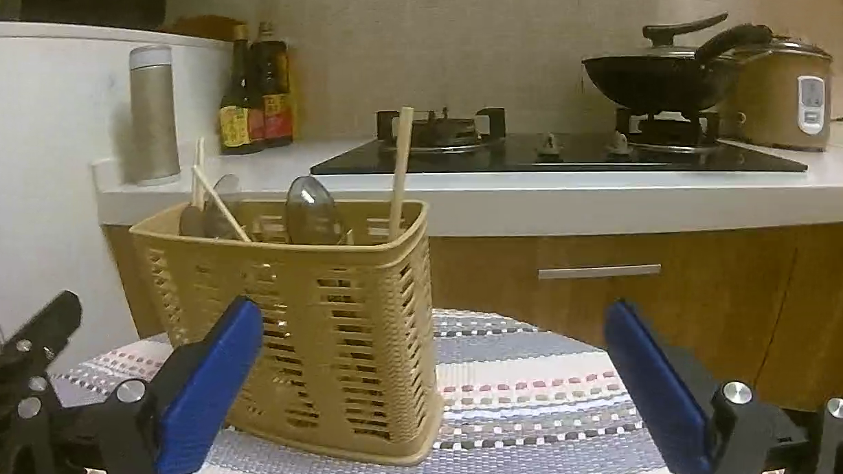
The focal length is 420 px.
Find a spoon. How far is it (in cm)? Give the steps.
Location: (311, 209)
Endpoints: (283, 217), (336, 207)
Size in pixels = sqrt((336 - 283)**2 + (217 - 207)**2) = 54 px
Real size ~ 3.0 cm
Distance from the camera = focal length * real size / size in pixels = 420 * 3.0 / 54 = 23.3 cm
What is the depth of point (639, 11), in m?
0.870
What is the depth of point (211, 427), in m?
0.072
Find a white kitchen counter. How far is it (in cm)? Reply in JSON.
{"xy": [576, 194], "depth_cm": 42.0}
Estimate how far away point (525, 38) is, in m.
0.927
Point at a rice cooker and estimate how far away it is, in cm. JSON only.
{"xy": [782, 99], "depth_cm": 66.6}
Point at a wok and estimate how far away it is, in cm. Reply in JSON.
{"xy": [657, 79], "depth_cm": 61.5}
